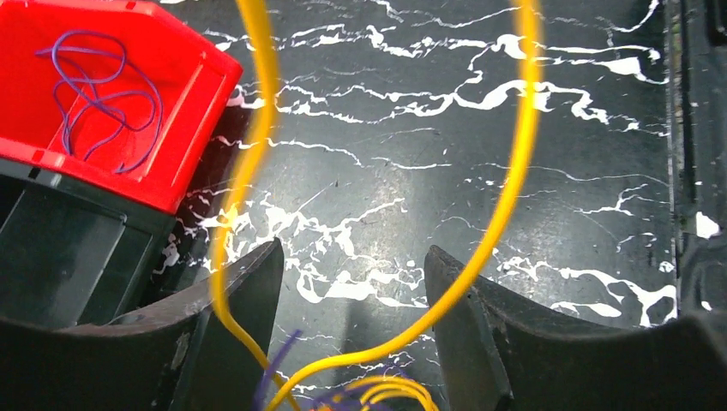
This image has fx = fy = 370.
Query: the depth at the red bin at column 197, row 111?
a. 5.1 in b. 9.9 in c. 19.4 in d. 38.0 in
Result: b. 9.9 in
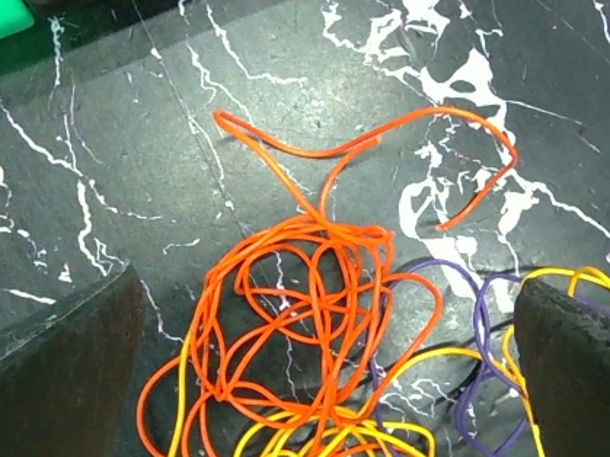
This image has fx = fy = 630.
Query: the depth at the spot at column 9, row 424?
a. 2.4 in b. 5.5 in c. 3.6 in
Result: c. 3.6 in
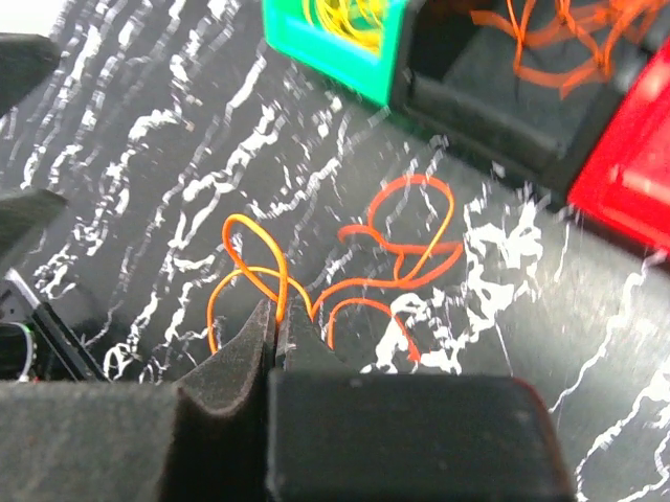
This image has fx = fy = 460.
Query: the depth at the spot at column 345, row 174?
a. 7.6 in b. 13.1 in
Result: b. 13.1 in
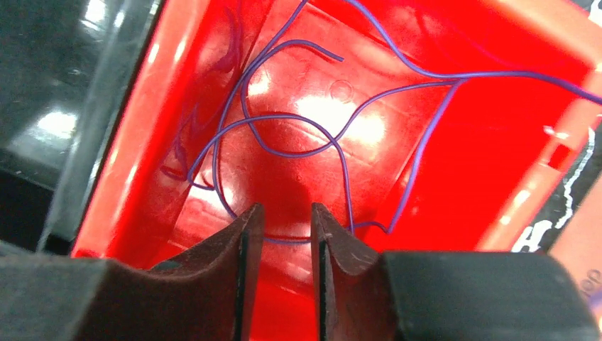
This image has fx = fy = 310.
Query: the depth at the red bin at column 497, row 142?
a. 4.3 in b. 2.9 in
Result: a. 4.3 in
